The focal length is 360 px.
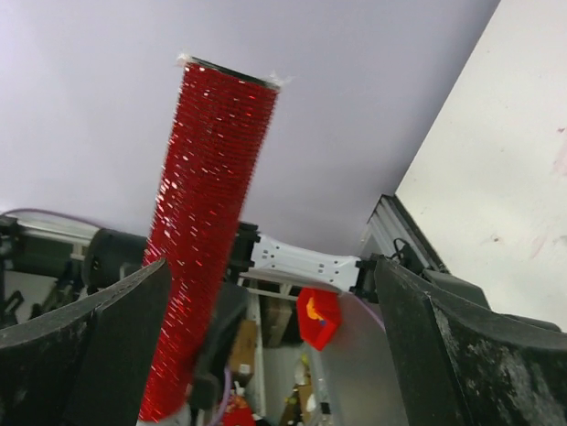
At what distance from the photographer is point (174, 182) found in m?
0.150

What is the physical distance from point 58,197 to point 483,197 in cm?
92.4

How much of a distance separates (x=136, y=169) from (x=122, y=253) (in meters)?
0.564

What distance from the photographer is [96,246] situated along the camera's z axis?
0.329 metres

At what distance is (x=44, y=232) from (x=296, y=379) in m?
2.349

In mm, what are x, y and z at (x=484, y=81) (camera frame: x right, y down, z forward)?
(373, -245, 658)

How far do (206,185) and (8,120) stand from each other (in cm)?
86.0

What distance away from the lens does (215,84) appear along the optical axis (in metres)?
0.132

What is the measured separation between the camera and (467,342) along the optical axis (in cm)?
7.2

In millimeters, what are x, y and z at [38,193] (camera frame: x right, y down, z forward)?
(-587, -46, 860)

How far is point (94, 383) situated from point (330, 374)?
0.998 meters

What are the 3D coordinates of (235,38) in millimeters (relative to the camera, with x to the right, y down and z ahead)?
(-96, -349, 717)

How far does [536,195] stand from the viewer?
0.503 meters

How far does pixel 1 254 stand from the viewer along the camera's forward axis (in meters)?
0.804

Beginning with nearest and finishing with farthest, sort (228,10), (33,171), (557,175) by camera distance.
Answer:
1. (557,175)
2. (228,10)
3. (33,171)

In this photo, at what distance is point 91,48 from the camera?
2.327 ft

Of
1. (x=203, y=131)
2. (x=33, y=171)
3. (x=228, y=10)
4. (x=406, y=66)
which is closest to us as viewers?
(x=203, y=131)

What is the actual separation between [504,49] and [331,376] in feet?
2.807

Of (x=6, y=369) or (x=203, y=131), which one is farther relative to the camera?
(x=203, y=131)

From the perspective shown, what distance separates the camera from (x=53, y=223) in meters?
0.884

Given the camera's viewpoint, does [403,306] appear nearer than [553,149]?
Yes

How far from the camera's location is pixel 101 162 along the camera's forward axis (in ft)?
2.723

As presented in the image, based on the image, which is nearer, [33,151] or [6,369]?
[6,369]
